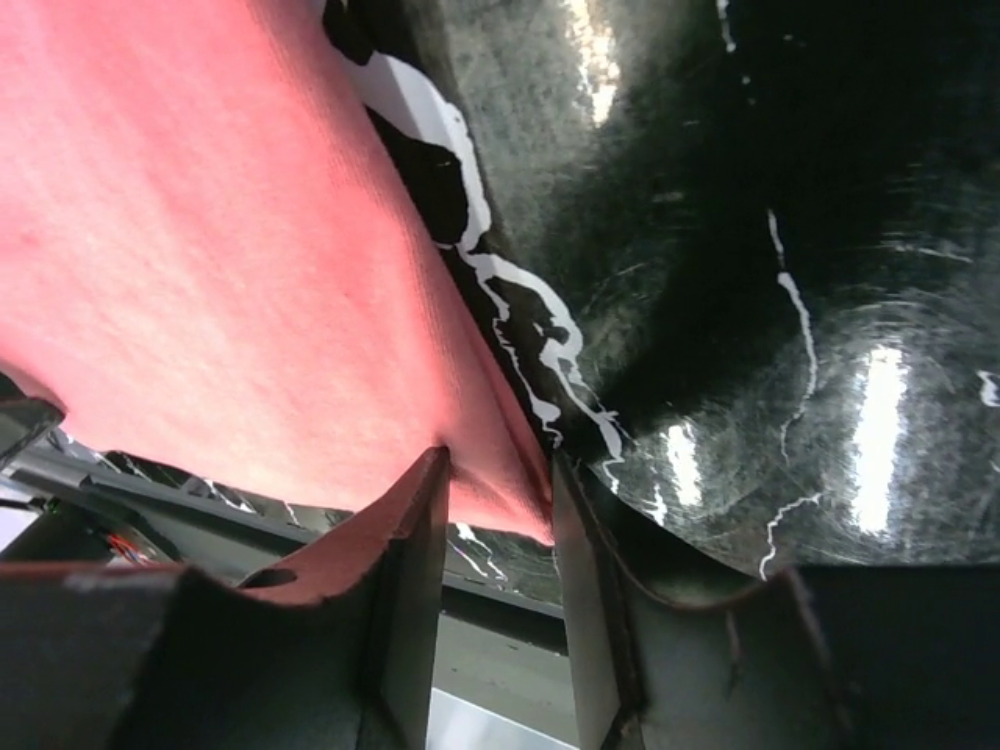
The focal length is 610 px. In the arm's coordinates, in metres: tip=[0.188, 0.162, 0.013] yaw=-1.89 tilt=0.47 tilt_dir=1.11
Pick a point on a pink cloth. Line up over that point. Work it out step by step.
Pink cloth: at (230, 297)
Going straight down, the gripper lands at: (499, 461)
Error right in the image: about -0.064 m
Error up in the image: about 0.035 m
Image right, in the arm's axes = (cos(yaw), sin(yaw)) = (cos(-1.89), sin(-1.89)) = (-0.314, -0.949)
Image up, in the arm's axes = (-sin(yaw), cos(yaw)) = (0.949, -0.314)
Move = error right * image right + error up * image up = -0.064 * (-0.314, -0.949) + 0.035 * (0.949, -0.314) = (0.053, 0.050) m
New position = tip + move = (0.188, 0.162) + (0.053, 0.050) = (0.241, 0.212) m
Distance to move = sqrt(0.053^2 + 0.050^2) = 0.073 m
Lined up before moving (within 0.02 m)? 0.073 >= 0.02, so no
